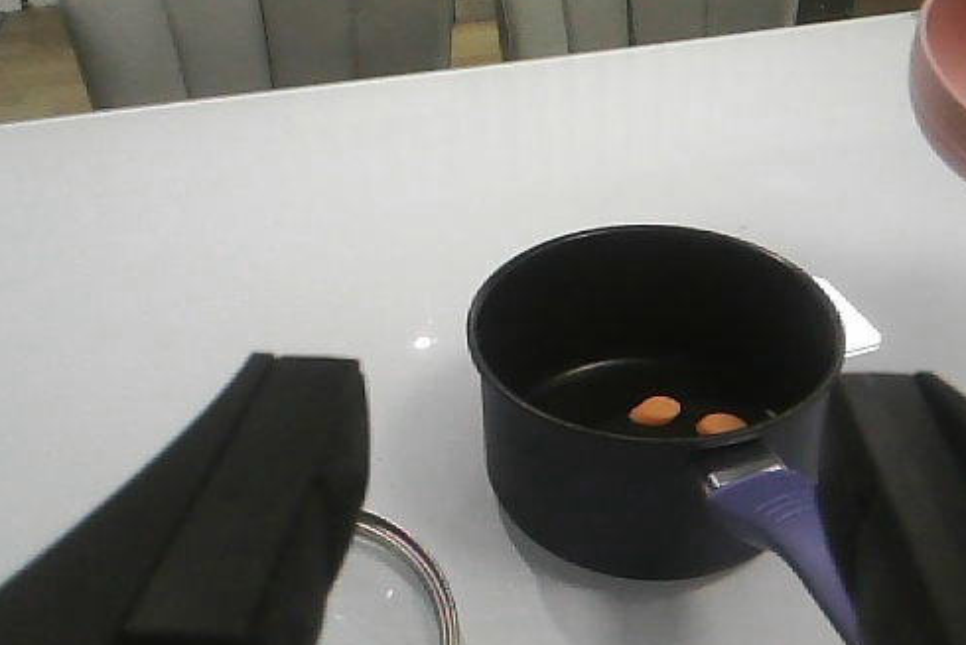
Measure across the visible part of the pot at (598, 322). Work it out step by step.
True size ≈ 17.3 cm
Edge pixels: (650, 224), (666, 579)
Size in pixels = √((666 - 650)² + (579 - 224)²) = 355 px
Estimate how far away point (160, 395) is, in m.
0.525
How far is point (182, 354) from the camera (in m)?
0.557
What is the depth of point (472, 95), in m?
0.909
